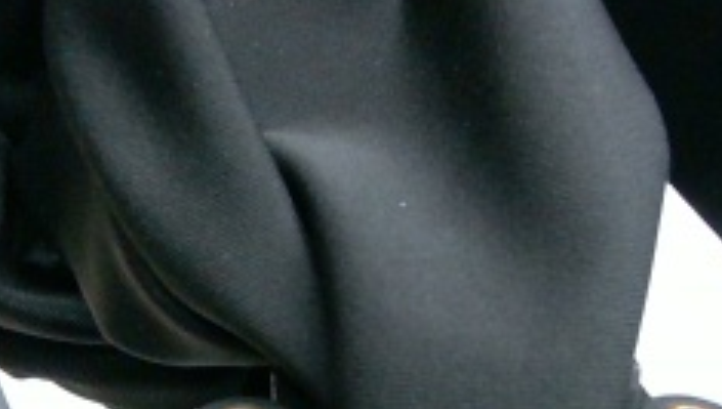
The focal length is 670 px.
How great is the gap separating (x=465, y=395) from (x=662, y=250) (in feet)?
1.782

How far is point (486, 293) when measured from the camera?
2.72 inches

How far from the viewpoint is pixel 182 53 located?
77mm

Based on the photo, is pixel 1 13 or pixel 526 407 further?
pixel 1 13

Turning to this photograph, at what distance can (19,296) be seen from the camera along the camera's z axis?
9.1 cm

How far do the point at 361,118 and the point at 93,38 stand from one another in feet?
0.106

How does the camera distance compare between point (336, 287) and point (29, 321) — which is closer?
point (336, 287)

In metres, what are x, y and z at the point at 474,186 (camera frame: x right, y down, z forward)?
(0.013, -0.002, 0.075)

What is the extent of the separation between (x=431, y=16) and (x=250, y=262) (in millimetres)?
36

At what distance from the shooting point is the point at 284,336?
7.3 centimetres

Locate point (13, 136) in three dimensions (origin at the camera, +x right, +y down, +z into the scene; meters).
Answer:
(-0.048, -0.009, 0.094)

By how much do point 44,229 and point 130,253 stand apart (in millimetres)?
22

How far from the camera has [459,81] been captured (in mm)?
78

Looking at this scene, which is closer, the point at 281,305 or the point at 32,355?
the point at 281,305

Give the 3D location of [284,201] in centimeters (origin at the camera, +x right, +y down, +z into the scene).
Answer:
(-0.9, 0.0, 7.5)

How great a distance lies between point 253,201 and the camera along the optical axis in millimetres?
75

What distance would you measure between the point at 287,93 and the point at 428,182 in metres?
0.021

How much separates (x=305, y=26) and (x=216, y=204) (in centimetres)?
2.6

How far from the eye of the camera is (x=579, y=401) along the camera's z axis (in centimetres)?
6.6

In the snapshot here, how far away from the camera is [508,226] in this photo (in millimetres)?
72

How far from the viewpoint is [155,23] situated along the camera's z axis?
7.7 centimetres
